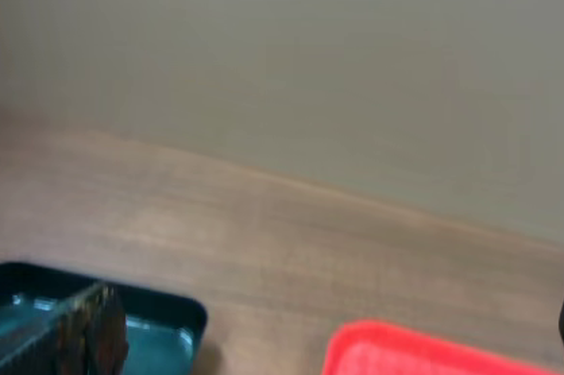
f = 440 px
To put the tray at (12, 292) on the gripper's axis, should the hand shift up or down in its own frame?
Down
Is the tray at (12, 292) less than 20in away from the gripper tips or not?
Yes
